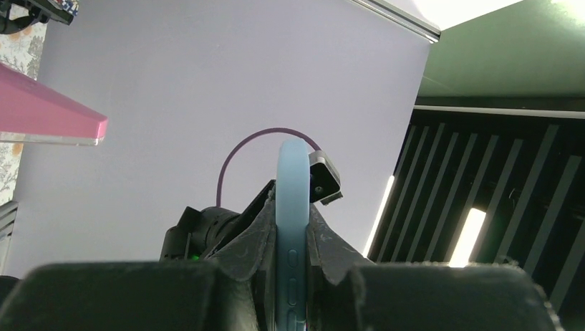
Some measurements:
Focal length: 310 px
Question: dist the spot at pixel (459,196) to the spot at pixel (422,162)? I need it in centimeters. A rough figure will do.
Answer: 45 centimeters.

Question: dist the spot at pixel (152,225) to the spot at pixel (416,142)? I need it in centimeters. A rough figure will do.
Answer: 229 centimeters.

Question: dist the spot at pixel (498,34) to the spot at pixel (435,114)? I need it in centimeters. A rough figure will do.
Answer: 116 centimeters.

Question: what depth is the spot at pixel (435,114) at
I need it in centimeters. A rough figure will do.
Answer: 236 centimeters.

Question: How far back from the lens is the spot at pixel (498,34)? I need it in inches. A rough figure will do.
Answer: 49 inches.

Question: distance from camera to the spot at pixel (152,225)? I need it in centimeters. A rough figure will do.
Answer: 80 centimeters.

